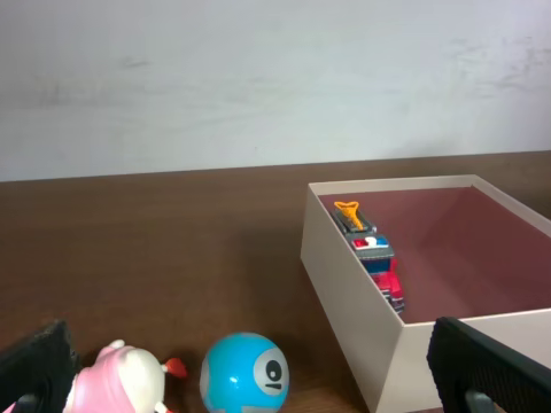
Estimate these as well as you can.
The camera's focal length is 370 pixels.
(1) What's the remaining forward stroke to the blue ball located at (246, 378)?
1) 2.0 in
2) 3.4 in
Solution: 2) 3.4 in
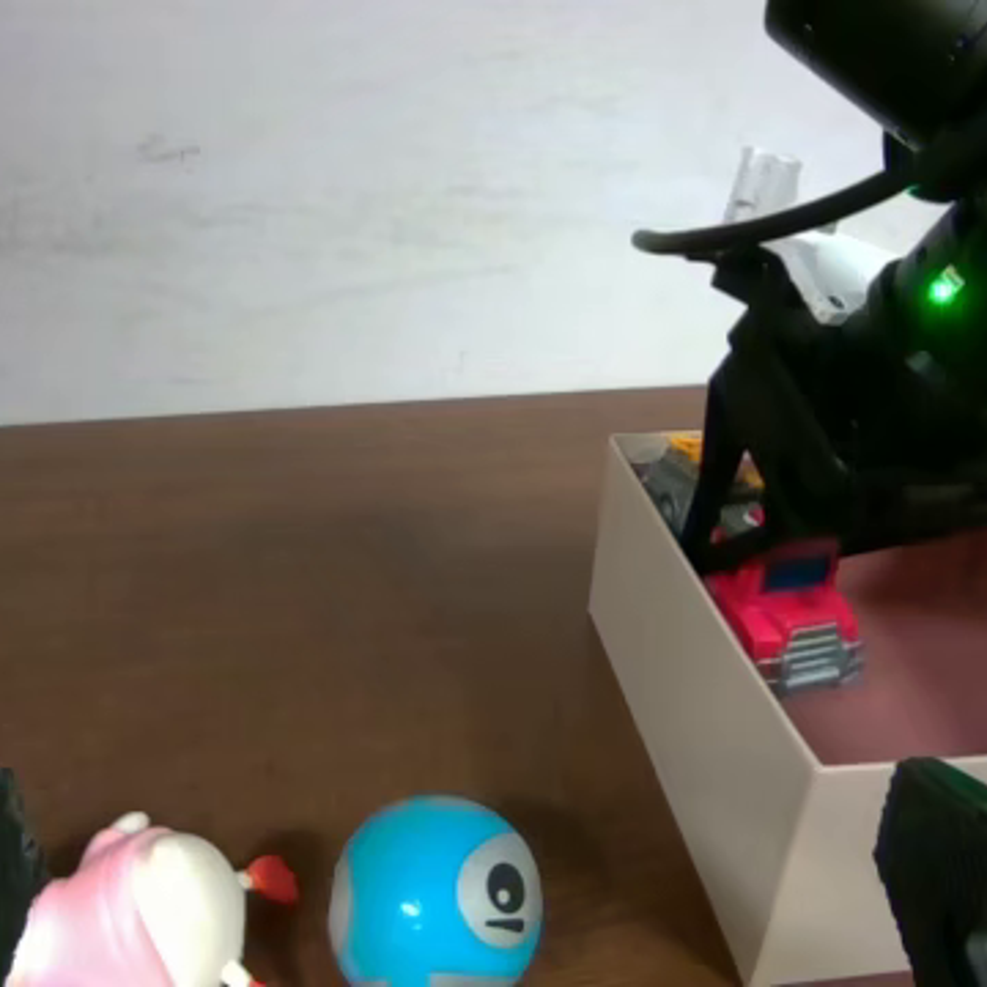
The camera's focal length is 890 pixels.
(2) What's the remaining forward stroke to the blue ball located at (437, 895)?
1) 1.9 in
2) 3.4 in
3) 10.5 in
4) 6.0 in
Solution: 2) 3.4 in
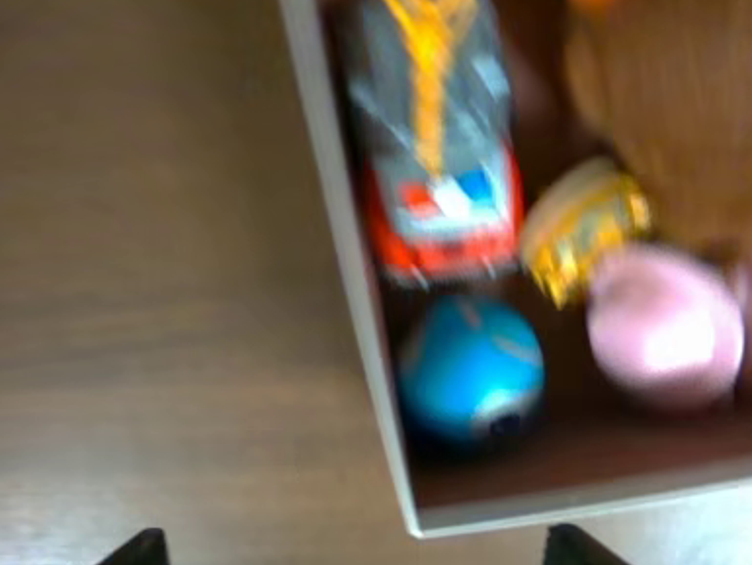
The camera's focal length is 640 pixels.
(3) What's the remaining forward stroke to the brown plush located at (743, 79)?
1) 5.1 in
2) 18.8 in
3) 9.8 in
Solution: 1) 5.1 in
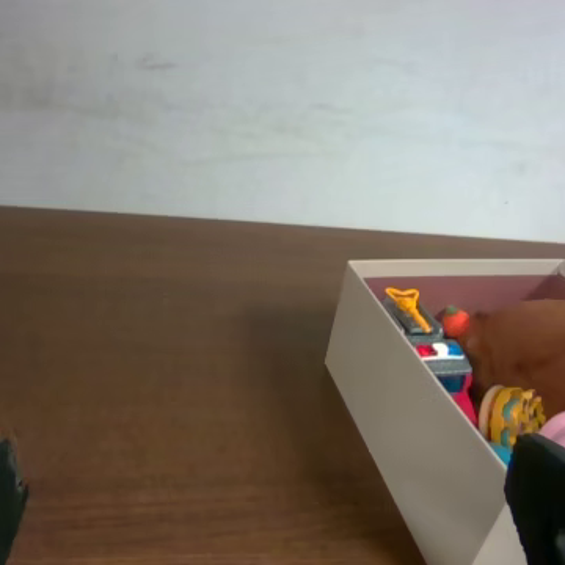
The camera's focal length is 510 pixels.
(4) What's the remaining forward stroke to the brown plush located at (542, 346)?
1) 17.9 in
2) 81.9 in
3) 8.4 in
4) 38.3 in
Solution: 3) 8.4 in
